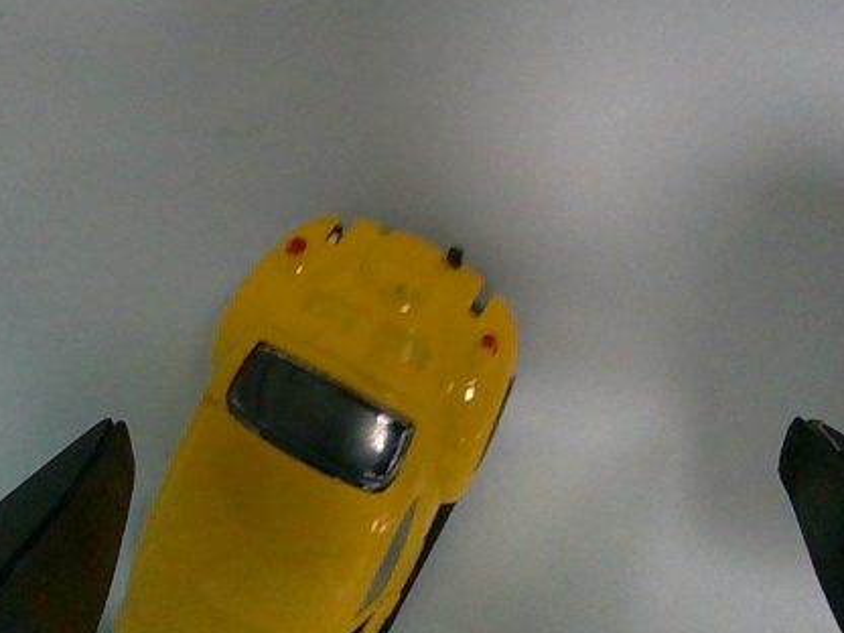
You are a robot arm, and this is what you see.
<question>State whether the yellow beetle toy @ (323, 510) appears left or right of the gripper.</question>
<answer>left</answer>
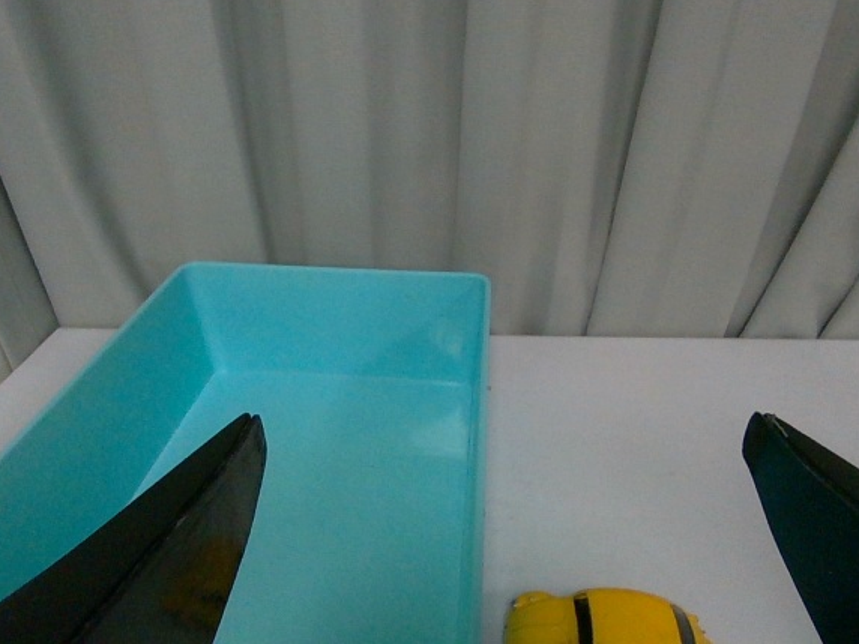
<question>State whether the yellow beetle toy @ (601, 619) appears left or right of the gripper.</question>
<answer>right</answer>
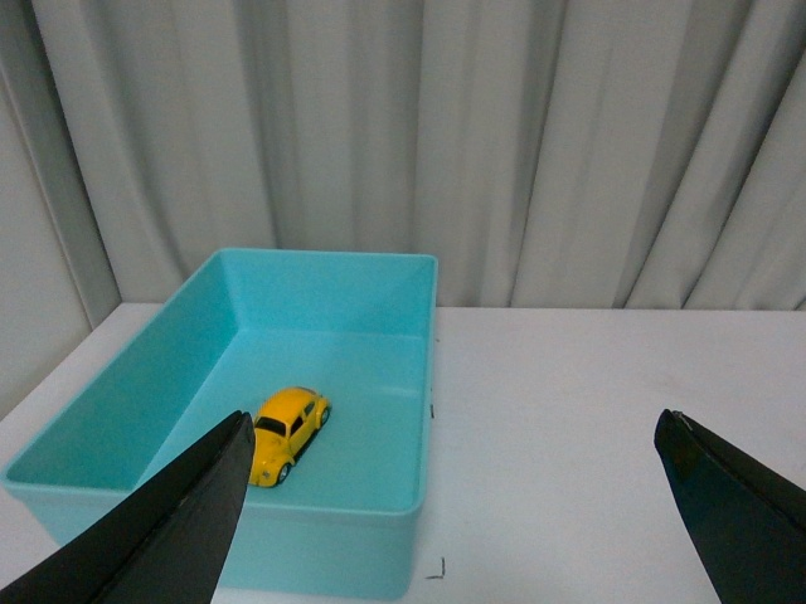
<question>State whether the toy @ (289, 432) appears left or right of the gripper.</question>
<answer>left</answer>
